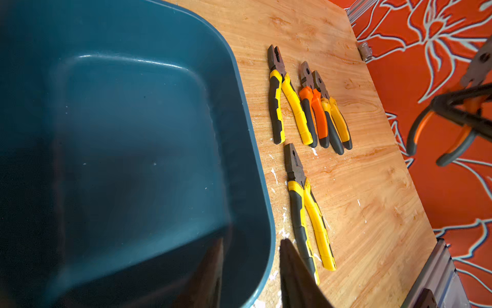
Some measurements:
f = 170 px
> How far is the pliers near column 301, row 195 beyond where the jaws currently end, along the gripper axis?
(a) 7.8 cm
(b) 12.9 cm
b
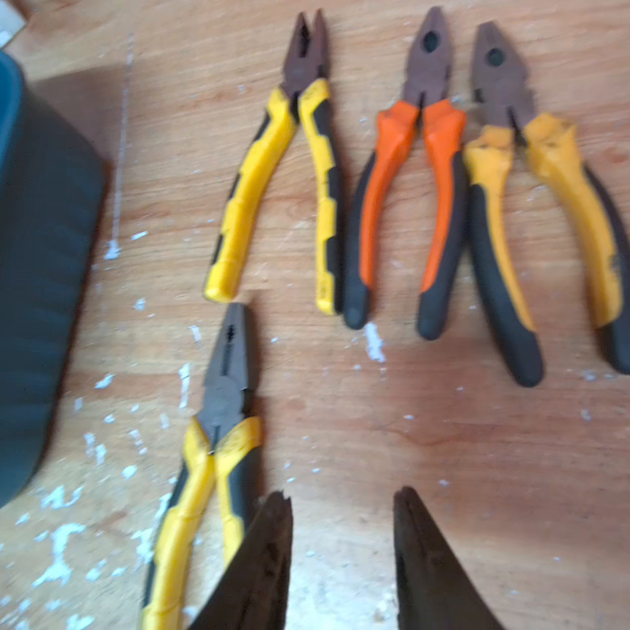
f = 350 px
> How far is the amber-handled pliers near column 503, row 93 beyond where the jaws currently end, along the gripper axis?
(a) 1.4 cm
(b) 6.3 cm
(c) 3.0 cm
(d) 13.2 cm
d
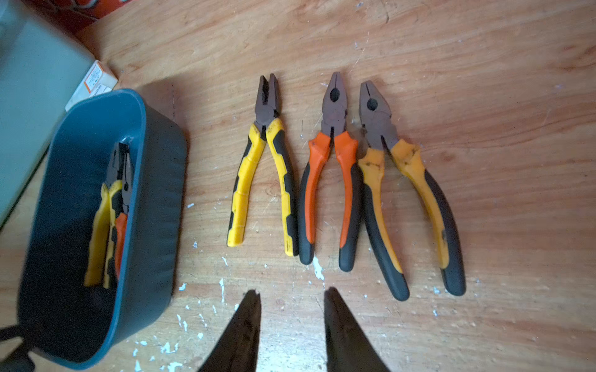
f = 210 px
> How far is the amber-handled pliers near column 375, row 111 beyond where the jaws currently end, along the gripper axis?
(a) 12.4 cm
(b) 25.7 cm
a
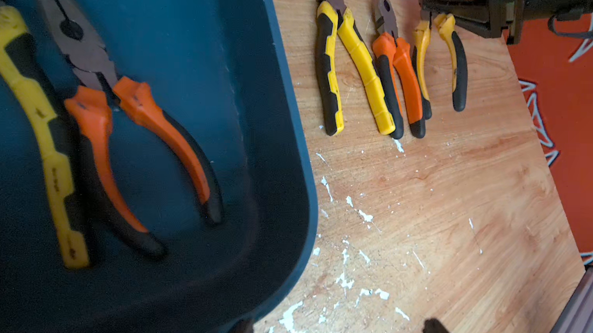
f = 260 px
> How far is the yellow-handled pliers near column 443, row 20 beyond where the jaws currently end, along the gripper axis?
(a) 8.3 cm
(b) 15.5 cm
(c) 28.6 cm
c
